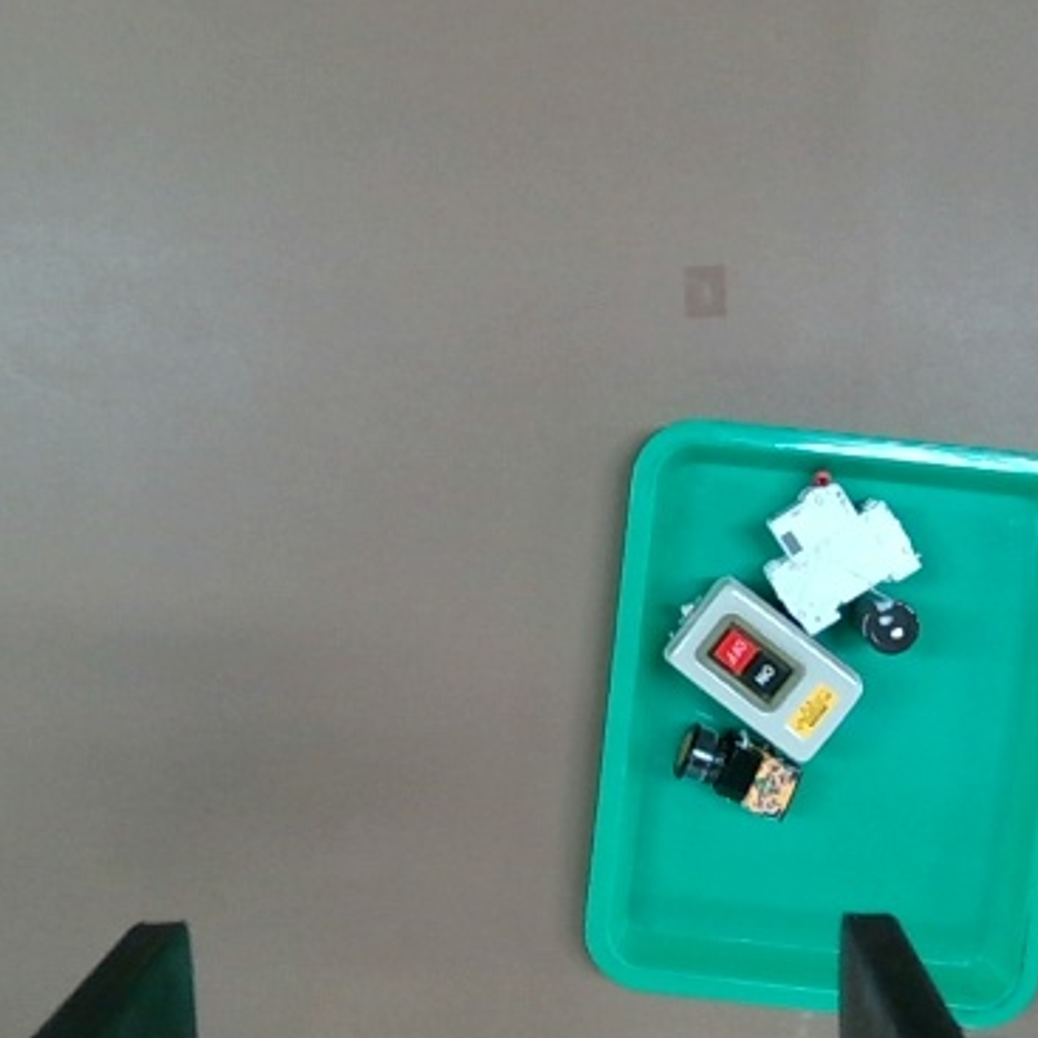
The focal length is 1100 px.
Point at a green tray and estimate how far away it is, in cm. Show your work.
Location: (931, 807)
Endpoints: (811, 1009), (872, 438)
Size in the image = √((872 - 811)² + (1009 - 438)²) = 574 px
Physical size ≈ 32.8 cm
Depth = focal length · physical size / size in the image = 1100 · 32.8 / 574 = 62.9 cm
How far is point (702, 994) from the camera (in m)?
0.636
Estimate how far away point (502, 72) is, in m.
0.631
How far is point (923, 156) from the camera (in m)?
0.626
